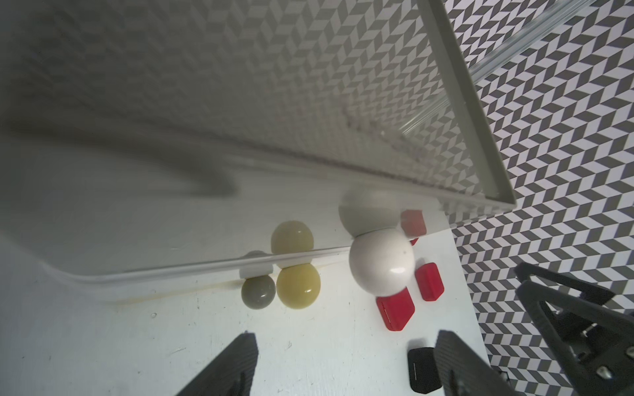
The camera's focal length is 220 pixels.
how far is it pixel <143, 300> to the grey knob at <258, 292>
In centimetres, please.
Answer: 8.6 centimetres
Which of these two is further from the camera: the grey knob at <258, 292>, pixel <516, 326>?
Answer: Pixel <516, 326>
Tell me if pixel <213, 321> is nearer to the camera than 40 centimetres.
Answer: Yes
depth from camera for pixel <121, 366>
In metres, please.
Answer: 0.157 metres
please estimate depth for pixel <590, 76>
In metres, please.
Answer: 0.470 metres
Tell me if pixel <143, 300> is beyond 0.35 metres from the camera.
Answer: No
